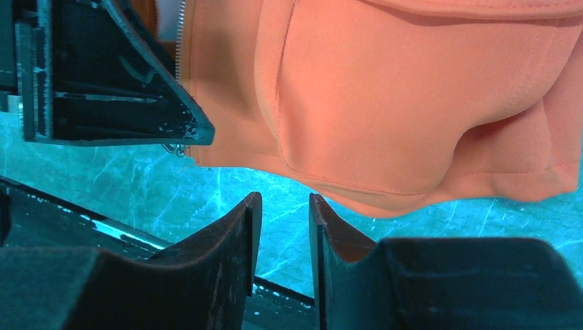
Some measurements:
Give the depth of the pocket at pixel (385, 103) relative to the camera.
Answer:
approximately 0.166 m
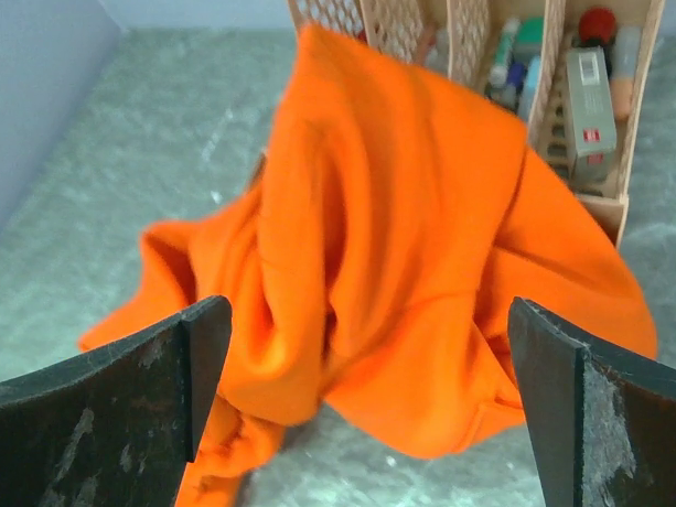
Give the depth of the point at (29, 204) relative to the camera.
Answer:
approximately 0.714 m
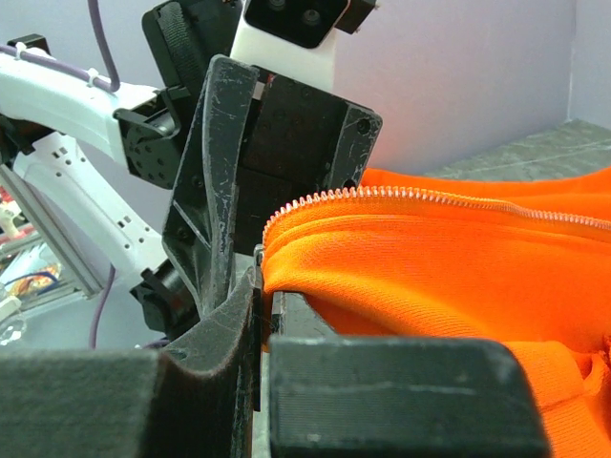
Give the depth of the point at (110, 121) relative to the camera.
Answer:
approximately 0.335 m
